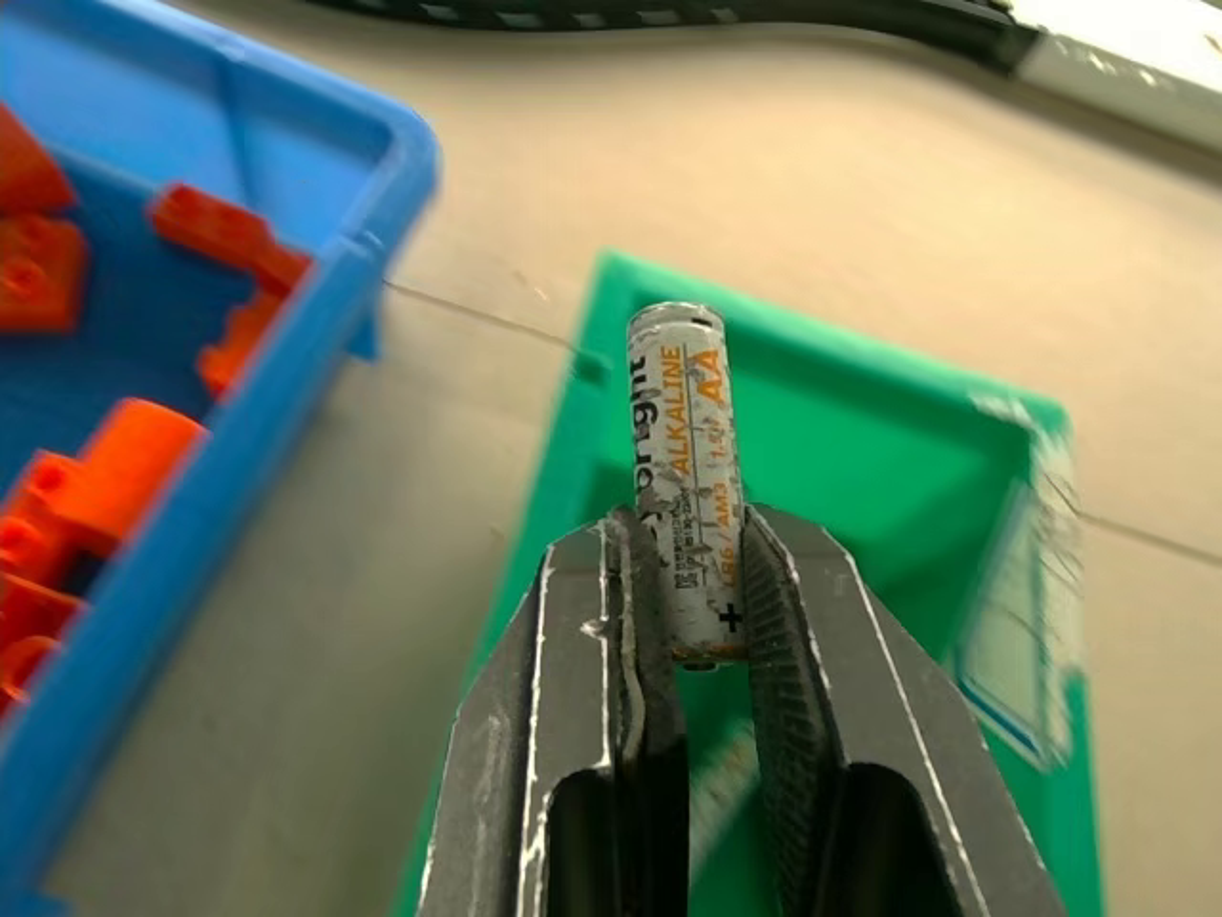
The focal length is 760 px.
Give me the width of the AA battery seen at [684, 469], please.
1.3 cm
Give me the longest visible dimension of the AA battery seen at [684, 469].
4.9 cm
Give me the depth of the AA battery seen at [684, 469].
9.5 cm
